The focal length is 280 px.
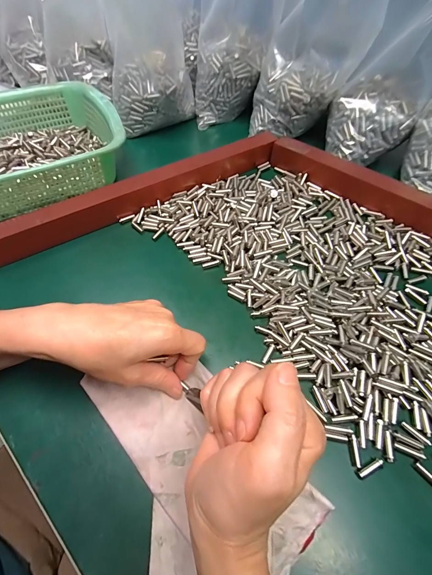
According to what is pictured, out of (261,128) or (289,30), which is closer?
(289,30)

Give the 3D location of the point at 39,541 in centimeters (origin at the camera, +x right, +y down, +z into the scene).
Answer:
(-20.6, 29.2, 32.5)

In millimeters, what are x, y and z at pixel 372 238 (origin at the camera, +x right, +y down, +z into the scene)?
(179, -59, 337)

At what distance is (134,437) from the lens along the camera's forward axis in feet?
0.728

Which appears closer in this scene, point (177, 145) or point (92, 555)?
point (92, 555)

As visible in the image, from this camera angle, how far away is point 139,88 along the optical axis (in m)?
0.394

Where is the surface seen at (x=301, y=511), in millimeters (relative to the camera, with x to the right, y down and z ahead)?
(58, 153, 206)

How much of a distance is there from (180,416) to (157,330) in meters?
0.082

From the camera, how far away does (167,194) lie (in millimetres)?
362

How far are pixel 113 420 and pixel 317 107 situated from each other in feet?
1.507

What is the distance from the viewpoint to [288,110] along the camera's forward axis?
1.319ft

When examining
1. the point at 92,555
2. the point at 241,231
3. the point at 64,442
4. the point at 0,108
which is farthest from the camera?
the point at 0,108

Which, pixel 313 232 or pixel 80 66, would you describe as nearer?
pixel 313 232

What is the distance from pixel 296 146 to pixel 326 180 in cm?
6.3

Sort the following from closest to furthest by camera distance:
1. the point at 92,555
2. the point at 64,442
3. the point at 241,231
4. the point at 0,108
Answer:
the point at 92,555 → the point at 64,442 → the point at 241,231 → the point at 0,108

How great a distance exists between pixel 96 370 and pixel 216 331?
0.439 feet

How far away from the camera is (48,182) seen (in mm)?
312

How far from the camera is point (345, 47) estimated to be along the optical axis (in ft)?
1.157

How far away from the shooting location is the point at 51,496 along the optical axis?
0.203 m

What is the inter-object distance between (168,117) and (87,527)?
0.508 meters

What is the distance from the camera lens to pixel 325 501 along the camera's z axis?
0.203 metres

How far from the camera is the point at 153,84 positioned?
0.395 meters

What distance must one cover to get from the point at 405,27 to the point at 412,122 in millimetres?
100
